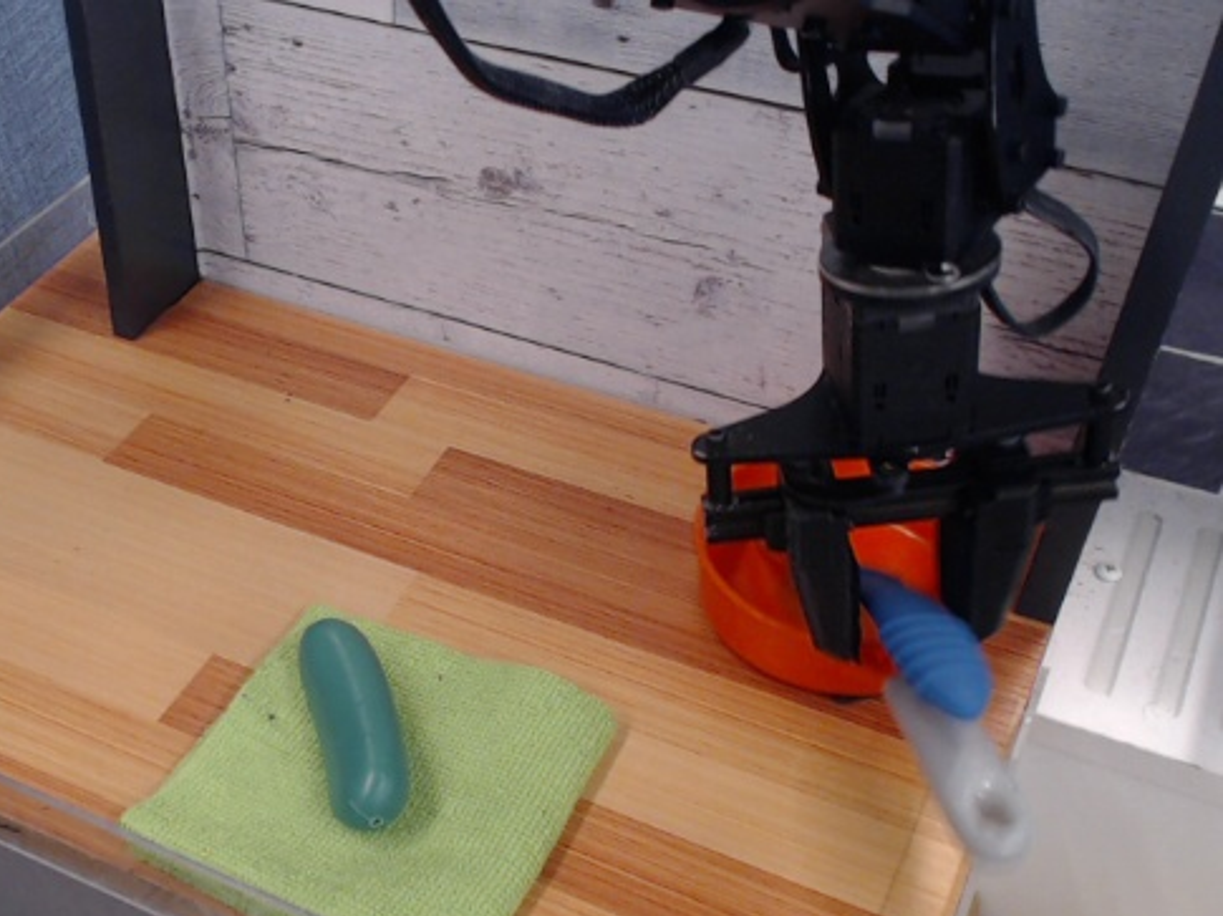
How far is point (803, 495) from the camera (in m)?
0.387
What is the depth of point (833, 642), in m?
0.408
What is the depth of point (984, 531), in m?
0.386
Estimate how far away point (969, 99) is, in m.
0.334
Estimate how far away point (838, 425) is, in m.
0.384
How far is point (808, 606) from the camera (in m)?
0.400
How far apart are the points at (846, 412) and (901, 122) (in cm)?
7.7
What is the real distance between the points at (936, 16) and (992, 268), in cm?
6.8
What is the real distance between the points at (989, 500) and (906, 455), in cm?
2.6
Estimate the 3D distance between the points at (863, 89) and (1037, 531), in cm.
11.7
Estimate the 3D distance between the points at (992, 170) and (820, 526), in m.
0.095
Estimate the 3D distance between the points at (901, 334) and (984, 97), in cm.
5.4
